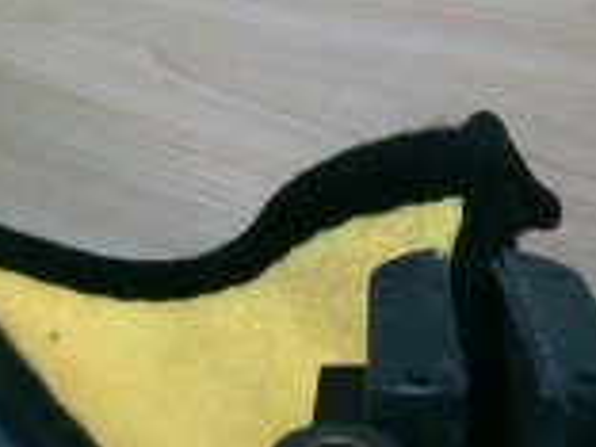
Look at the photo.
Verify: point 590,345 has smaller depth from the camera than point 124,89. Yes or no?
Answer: yes
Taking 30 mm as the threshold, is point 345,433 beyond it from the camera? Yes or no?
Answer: yes
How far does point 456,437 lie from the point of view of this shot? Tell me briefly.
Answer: Along the camera's viewing axis, point 456,437 is 76 mm out.
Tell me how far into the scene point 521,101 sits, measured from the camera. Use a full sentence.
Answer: The distance from the camera to point 521,101 comes out to 225 mm.
